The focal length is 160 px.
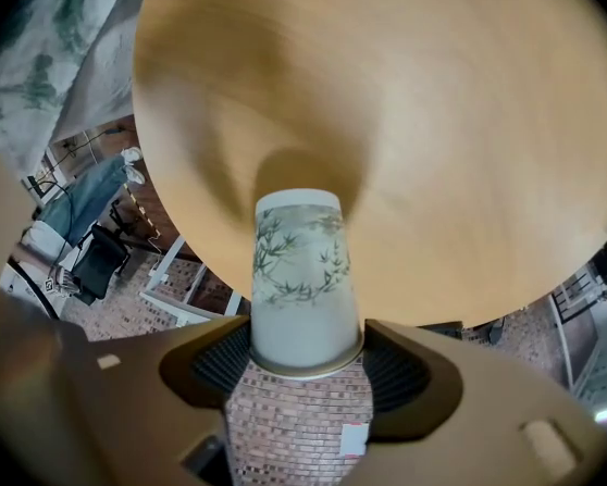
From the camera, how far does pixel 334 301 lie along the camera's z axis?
7.5 centimetres

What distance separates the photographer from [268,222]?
0.09 m

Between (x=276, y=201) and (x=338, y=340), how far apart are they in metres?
0.08

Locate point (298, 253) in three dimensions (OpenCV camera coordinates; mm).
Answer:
(-2, 5, 77)

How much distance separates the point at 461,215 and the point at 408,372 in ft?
0.41

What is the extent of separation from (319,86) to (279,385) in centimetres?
161.7

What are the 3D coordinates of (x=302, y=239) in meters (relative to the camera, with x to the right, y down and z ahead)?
(0.000, -0.002, 0.079)

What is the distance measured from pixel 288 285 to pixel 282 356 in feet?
0.11

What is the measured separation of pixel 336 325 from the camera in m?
0.07

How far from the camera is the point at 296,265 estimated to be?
0.08 m

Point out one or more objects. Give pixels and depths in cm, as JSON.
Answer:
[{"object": "paper cup", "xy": [299, 278], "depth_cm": 7.5}]

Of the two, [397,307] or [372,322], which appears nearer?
[372,322]

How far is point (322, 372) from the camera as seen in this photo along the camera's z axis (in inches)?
2.51

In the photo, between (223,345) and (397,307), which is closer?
(223,345)

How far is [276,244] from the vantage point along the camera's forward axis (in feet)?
0.26

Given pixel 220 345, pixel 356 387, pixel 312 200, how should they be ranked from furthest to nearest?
pixel 356 387
pixel 312 200
pixel 220 345

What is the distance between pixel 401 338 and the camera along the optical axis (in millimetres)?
56

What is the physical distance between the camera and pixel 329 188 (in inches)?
4.35
